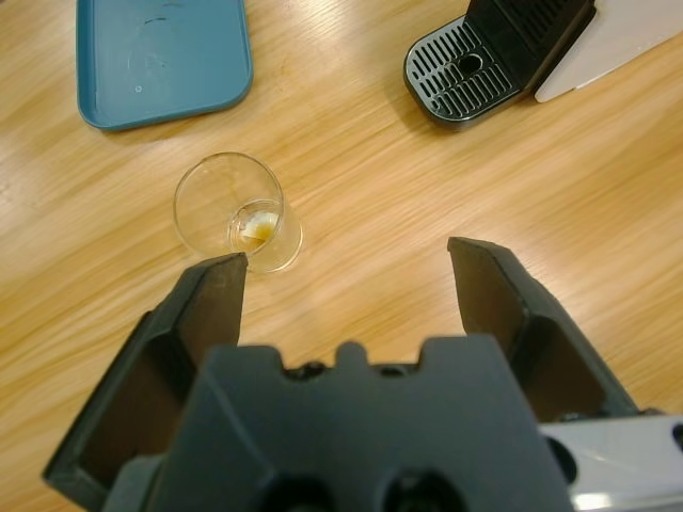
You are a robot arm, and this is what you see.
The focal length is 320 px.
Q: Depth of pixel <287, 48> from the viewer? Measure in metres. A rough figure will do. Digits only.
A: 0.30
Q: What's the depth of pixel <192, 46> in this frame? Measure in metres. A rough figure will do. Digits only.
A: 0.30
Q: Give me the direct distance from pixel <192, 46> to pixel <104, 91>. Measure in metres. A rough figure will do. Digits only.
A: 0.10
